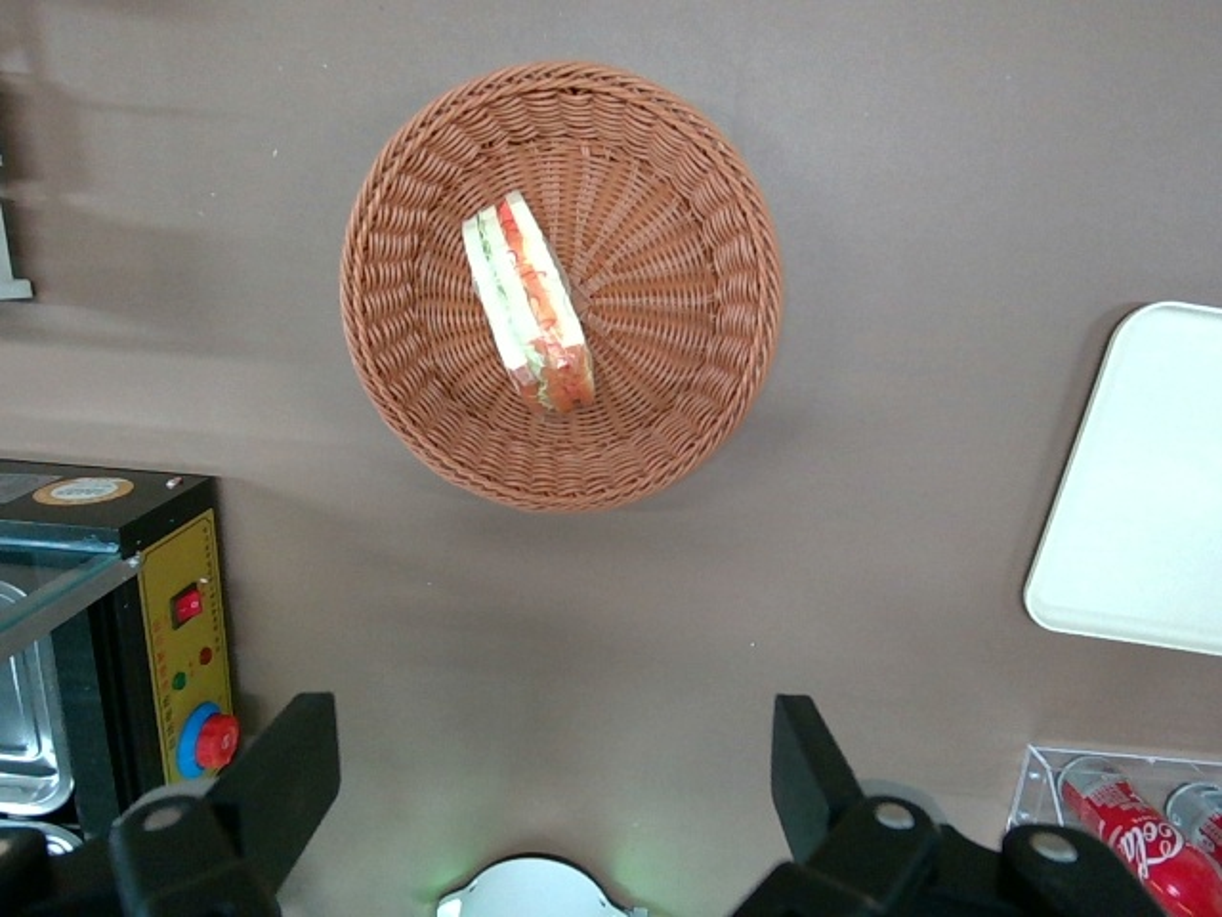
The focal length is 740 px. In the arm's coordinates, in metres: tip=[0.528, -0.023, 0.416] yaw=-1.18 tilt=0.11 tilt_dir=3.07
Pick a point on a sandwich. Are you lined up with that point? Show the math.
Sandwich: at (529, 304)
Spot straight below the gripper: (623, 396)
Offset right in the image ~ -0.052 m
Offset up in the image ~ 0.072 m
Image right, in the arm's axes = (cos(yaw), sin(yaw)) = (cos(-1.18), sin(-1.18)) = (0.381, -0.925)
Image up, in the arm's axes = (-sin(yaw), cos(yaw)) = (0.925, 0.381)
Move = offset right * image right + offset up * image up = -0.052 * (0.381, -0.925) + 0.072 * (0.925, 0.381) = (0.047, 0.076) m
New position = tip + move = (0.528, -0.023) + (0.047, 0.076) = (0.575, 0.053) m
Distance to move = sqrt(0.047**2 + 0.076**2) = 0.089 m
Lined up (within 0.02 m)? 0.089 >= 0.02, so no
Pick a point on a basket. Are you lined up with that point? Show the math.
Basket: at (707, 381)
Spot straight below the gripper: (623, 396)
Offset right in the image ~ 0.061 m
Offset up in the image ~ 0.013 m
Image right, in the arm's axes = (cos(yaw), sin(yaw)) = (cos(-1.18), sin(-1.18)) = (0.381, -0.925)
Image up, in the arm's axes = (-sin(yaw), cos(yaw)) = (0.925, 0.381)
Move = offset right * image right + offset up * image up = 0.061 * (0.381, -0.925) + 0.013 * (0.925, 0.381) = (0.035, -0.051) m
New position = tip + move = (0.528, -0.023) + (0.035, -0.051) = (0.563, -0.074) m
Distance to move = sqrt(0.035**2 + (-0.051)**2) = 0.062 m
Lined up (within 0.02 m)? 0.062 >= 0.02, so no
